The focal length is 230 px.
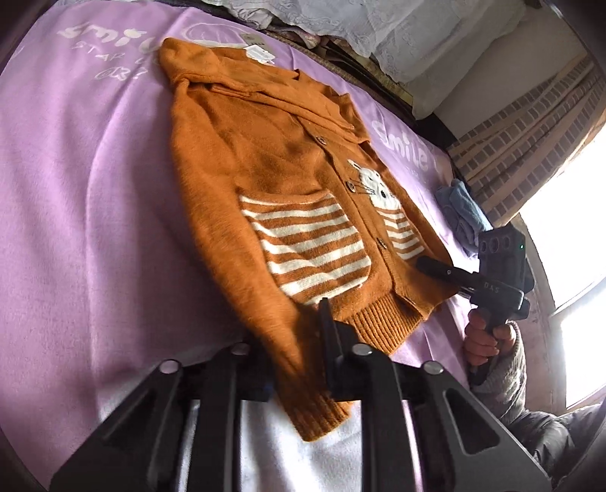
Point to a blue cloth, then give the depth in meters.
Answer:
(459,211), 0.452 meters

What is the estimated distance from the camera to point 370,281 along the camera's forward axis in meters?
0.157

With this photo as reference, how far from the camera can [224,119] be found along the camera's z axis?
163 mm

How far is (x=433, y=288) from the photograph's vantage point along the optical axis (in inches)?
8.46

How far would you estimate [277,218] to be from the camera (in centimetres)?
14.2

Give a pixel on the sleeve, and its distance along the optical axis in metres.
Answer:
[264, 302], 0.091 metres

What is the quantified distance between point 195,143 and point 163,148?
2.3 cm

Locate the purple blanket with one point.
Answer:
(94, 211)

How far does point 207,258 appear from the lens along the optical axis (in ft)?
0.292

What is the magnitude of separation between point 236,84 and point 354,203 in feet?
0.544

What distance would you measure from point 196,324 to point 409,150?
577mm

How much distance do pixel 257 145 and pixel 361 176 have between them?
124 millimetres

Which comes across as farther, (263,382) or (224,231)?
(224,231)

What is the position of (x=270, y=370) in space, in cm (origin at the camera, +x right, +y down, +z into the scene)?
(-1.1, 4.4, 7.6)

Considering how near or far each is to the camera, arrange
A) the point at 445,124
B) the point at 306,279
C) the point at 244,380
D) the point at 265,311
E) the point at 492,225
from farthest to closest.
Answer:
the point at 445,124
the point at 492,225
the point at 306,279
the point at 265,311
the point at 244,380

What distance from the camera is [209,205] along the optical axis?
10.0 cm

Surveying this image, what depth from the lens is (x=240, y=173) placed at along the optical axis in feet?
0.483

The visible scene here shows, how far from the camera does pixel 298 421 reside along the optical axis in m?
0.078

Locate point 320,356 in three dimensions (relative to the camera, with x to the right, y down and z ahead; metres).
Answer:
(0.008, 0.047, 0.093)

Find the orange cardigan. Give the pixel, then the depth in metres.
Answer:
(287, 197), 0.158 metres

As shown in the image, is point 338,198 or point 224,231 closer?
point 224,231
